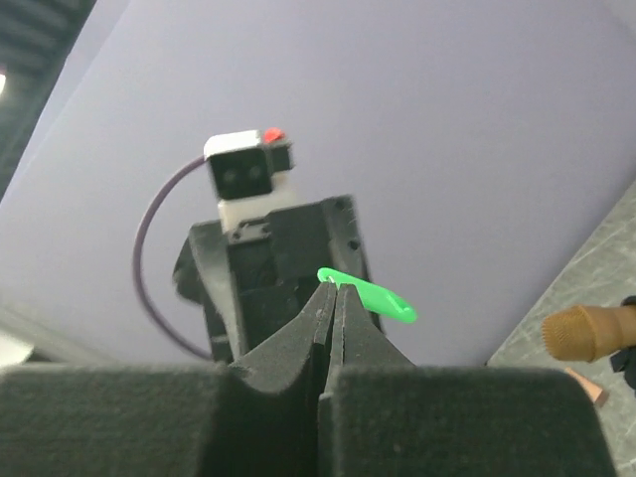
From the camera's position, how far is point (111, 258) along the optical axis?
76.2 cm

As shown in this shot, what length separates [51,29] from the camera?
9.485 feet

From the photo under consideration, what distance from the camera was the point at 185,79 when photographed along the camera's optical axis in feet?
2.295

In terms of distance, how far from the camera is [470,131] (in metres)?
0.754

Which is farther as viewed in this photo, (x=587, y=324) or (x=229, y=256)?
(x=587, y=324)

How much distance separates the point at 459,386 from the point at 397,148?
2.468 ft

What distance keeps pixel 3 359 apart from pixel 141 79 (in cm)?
282.6

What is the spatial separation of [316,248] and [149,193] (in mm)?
529

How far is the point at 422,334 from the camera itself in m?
0.851

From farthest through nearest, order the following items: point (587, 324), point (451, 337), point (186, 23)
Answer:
point (451, 337) > point (186, 23) > point (587, 324)

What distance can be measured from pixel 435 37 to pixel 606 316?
1.802 feet

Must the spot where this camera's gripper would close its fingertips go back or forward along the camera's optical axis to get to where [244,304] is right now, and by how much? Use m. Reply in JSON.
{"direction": "forward", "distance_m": 0.139}

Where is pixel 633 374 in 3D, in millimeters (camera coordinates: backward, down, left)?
(-364, 123, -285)

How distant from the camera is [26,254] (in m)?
0.750

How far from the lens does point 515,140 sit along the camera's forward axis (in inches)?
30.06

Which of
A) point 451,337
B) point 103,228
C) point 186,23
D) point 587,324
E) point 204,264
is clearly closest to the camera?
point 204,264

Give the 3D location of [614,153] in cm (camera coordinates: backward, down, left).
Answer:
(-78.3, -16.5, -57.4)

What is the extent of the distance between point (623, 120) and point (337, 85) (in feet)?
1.813

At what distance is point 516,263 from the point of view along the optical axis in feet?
2.709

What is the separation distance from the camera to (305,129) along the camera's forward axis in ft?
2.403

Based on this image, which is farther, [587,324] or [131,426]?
[587,324]

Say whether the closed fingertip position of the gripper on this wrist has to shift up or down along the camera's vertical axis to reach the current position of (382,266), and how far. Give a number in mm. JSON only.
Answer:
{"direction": "down", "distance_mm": 35}

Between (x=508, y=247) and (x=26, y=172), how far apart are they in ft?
2.786

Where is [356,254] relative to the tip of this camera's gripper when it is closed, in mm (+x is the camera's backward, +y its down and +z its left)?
(-126, -8, -18)

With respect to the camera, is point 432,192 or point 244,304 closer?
point 244,304

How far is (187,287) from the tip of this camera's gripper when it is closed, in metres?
0.266

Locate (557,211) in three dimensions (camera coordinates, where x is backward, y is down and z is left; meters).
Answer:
(-0.805, -0.054, -0.470)
